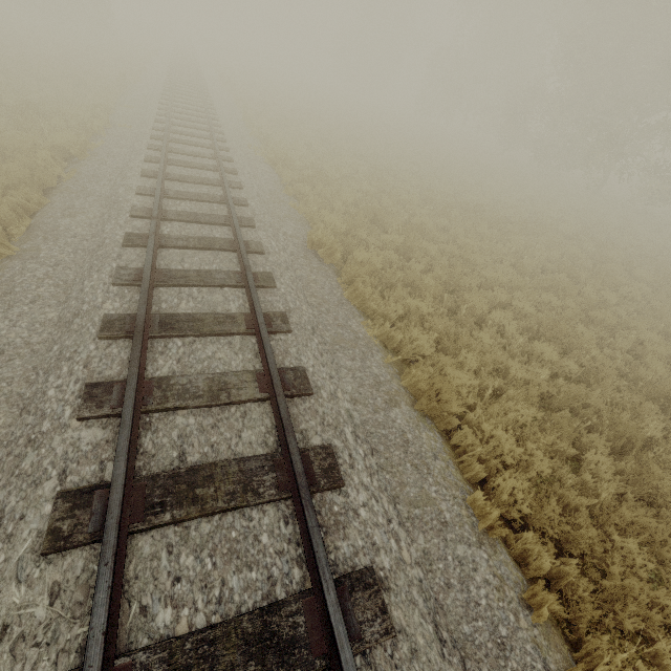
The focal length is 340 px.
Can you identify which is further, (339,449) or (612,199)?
(612,199)

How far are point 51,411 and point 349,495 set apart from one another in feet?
10.3

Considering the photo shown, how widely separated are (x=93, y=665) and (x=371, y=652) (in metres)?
1.86

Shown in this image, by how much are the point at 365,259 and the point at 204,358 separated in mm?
4905

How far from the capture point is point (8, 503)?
2777 mm

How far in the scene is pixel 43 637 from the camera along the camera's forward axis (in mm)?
2232

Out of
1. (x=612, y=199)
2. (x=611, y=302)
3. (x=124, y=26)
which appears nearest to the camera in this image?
(x=611, y=302)

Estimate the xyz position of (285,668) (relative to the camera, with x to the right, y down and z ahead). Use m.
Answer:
(-0.35, 2.33, 2.34)

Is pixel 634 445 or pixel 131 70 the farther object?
pixel 131 70

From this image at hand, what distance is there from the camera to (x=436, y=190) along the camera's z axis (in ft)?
50.9

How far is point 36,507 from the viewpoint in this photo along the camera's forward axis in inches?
108

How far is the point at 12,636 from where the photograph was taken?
2197 mm

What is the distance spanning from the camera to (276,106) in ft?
74.6

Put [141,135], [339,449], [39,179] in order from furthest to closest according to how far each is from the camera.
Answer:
[141,135], [39,179], [339,449]

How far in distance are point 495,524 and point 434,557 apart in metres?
0.91

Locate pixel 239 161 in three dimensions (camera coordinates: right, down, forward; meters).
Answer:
(-3.24, -5.86, 11.34)

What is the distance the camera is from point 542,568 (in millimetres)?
3713

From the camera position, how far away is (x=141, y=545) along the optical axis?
273 cm

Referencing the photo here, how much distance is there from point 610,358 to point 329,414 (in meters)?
7.75

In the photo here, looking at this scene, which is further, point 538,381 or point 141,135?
point 141,135

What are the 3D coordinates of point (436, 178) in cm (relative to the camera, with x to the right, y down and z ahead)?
(559, -866, 1855)
